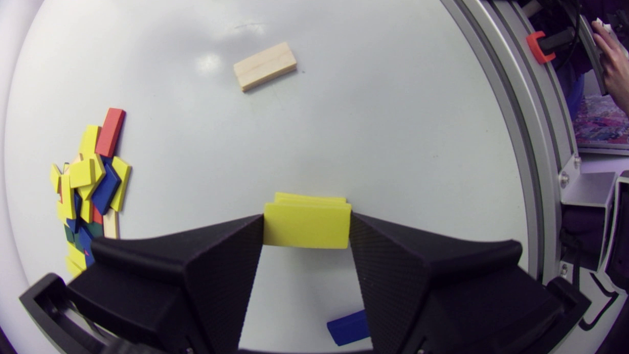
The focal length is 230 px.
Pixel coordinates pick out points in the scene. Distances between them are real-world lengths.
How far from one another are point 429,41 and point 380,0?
53 millimetres

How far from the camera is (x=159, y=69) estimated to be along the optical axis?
14.3 centimetres

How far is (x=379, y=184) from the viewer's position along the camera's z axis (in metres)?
0.146

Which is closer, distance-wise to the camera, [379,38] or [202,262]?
[202,262]

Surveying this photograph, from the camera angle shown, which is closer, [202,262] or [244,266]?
[202,262]

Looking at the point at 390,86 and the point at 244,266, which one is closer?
the point at 244,266

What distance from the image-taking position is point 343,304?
0.147 meters

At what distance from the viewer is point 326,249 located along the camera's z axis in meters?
0.146

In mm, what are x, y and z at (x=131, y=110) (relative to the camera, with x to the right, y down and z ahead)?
(-152, -52, 143)

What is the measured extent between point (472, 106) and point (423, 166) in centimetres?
6.9

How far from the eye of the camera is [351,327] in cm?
13.7

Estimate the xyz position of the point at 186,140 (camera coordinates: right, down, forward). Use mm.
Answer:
(-89, -24, 144)

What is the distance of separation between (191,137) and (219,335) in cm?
12.8

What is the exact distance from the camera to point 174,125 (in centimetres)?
14.4

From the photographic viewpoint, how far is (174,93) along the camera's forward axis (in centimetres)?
14.4

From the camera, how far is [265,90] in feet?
0.473

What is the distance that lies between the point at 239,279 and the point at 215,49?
155 mm

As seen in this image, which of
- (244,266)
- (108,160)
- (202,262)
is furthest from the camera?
(108,160)

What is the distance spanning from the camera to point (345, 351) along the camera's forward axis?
14.8 cm

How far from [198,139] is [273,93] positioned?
61 millimetres

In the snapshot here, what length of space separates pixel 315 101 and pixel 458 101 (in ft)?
0.361

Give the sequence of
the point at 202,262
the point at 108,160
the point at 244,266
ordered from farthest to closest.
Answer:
the point at 108,160 > the point at 244,266 > the point at 202,262

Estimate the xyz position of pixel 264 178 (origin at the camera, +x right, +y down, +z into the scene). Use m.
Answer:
(-0.031, 0.001, 0.145)
